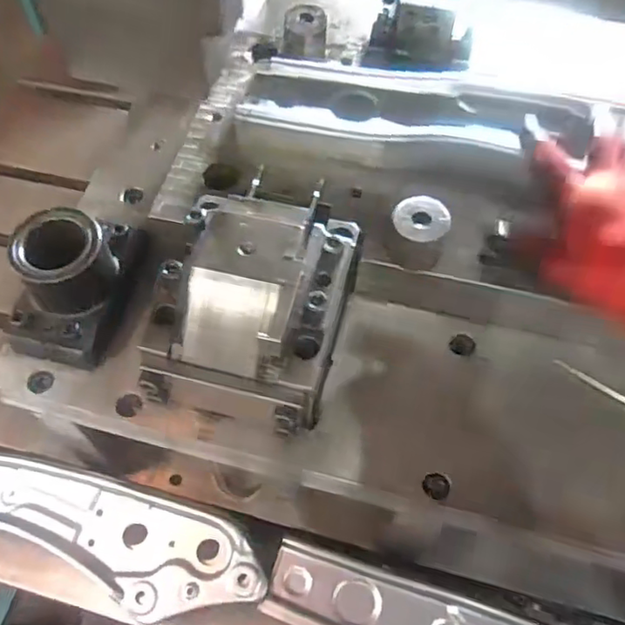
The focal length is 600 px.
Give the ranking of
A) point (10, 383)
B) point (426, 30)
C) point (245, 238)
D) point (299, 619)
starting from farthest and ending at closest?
1. point (426, 30)
2. point (299, 619)
3. point (10, 383)
4. point (245, 238)

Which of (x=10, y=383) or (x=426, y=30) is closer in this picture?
(x=10, y=383)

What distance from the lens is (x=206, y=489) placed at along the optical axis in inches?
24.62

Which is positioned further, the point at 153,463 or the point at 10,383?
the point at 153,463

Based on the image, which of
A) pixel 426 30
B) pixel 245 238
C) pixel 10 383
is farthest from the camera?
pixel 426 30

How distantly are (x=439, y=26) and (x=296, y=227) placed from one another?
0.293m

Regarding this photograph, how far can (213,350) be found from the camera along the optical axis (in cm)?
41.4

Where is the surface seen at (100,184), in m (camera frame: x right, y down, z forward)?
(-0.205, -0.121, 0.584)

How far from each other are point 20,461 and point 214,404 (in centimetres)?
21.3

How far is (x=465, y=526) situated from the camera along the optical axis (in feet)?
1.970

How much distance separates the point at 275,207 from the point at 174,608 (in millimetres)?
374

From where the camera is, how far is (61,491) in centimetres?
58.3

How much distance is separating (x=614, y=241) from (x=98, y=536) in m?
0.506

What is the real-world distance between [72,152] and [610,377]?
87.1 centimetres

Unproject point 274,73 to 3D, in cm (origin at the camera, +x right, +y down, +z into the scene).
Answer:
(-3.7, -21.0, 57.0)

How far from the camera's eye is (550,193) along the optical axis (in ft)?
1.468

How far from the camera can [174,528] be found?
22.41 inches

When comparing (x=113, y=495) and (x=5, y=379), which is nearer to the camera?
(x=5, y=379)

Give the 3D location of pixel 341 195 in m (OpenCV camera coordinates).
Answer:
(0.021, -0.093, 0.515)

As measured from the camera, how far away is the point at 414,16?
602 mm

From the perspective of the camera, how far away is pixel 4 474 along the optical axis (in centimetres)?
59.4

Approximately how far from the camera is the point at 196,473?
2.090 feet

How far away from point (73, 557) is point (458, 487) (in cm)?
39.3
